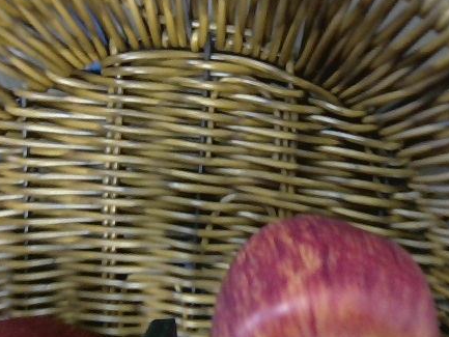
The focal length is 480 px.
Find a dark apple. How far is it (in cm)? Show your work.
Position in the image: (326, 336)
Endpoints: (213, 319), (437, 319)
Size in pixels = 437 − 213 = 224 px
Actual size ≈ 5.7 cm
Depth = focal length × actual size / size in pixels = 480 × 5.7 / 224 = 12.2 cm
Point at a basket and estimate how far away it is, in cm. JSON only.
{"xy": [160, 91], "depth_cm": 16.2}
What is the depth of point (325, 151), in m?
0.163
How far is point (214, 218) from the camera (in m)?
0.168
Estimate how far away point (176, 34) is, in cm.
15.7
